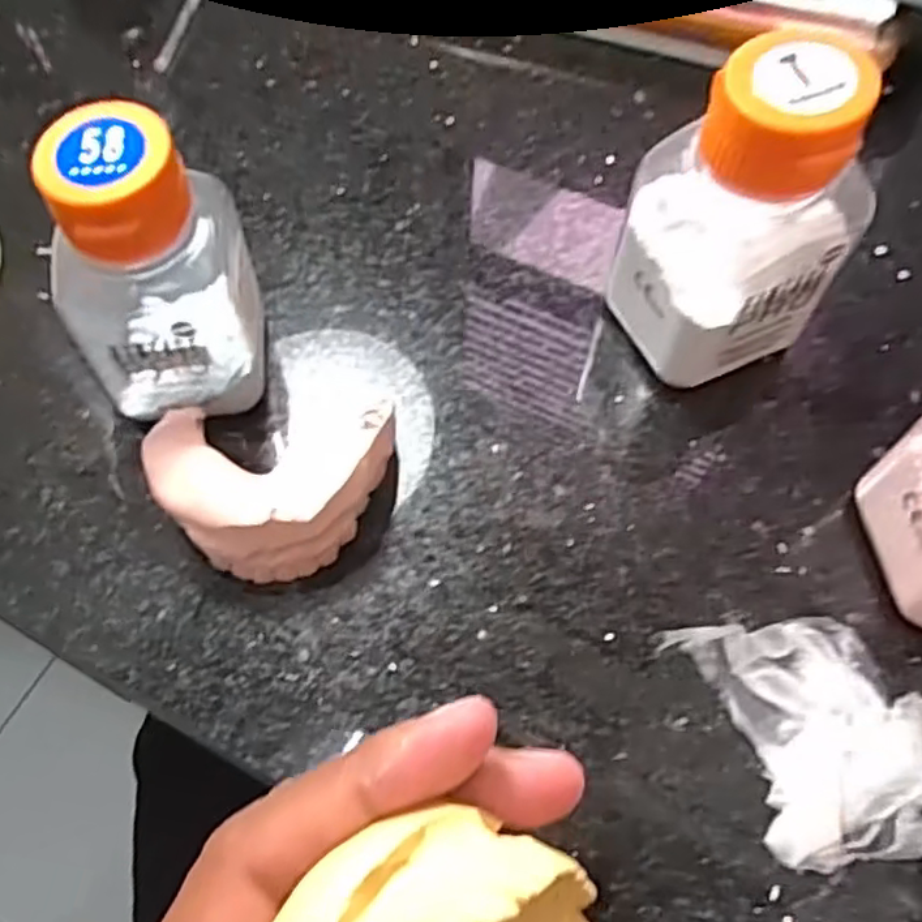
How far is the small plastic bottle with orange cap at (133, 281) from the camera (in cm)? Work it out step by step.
Edge pixels: (102, 99), (156, 421)
Real size ≈ 7.9 cm
Size in pixels = √((156 − 102)² + (421 − 99)²) = 326 px
Focal length ≈ 810 px
Depth = focal length × real size ÷ size in pixels = 810 × 7.9 ÷ 326 = 19.6 cm
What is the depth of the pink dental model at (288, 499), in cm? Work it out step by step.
Edge pixels: (141, 454), (393, 454)
Real size ≈ 6.3 cm
Size in pixels = 393 − 141 = 252 px
Depth = focal length × real size ÷ size in pixels = 810 × 6.3 ÷ 252 = 20.2 cm
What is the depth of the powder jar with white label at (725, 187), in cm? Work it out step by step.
Edge pixels: (852, 40), (647, 365)
Real size ≈ 9.0 cm
Size in pixels = √((852 − 647)² + (365 − 40)²) = 384 px
Depth = focal length × real size ÷ size in pixels = 810 × 9.0 ÷ 384 = 19.0 cm
